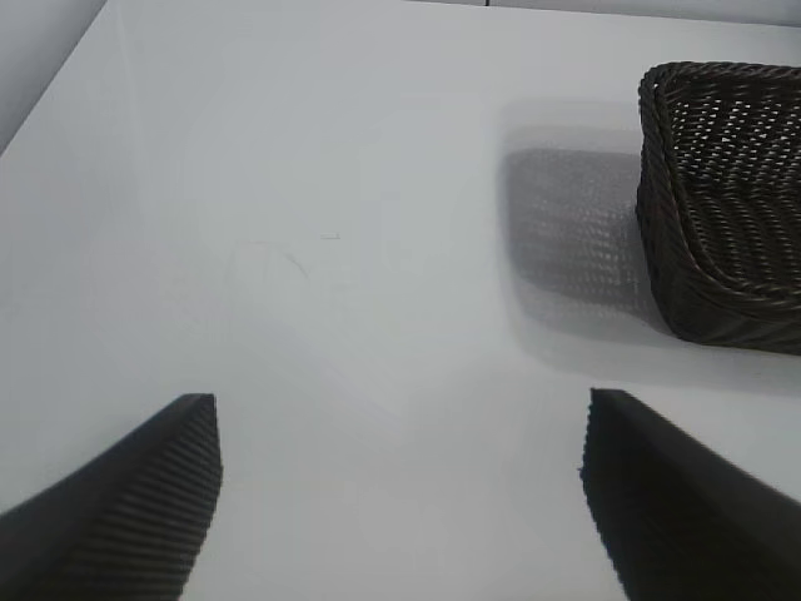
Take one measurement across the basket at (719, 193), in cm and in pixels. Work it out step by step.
Physical size ≈ 18.9 cm
Opposite edges: (719, 63), (719, 344)
Apparent size = 344 - 63 = 281 px
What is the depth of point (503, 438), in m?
0.373
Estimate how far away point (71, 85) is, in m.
0.544
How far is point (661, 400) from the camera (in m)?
0.393
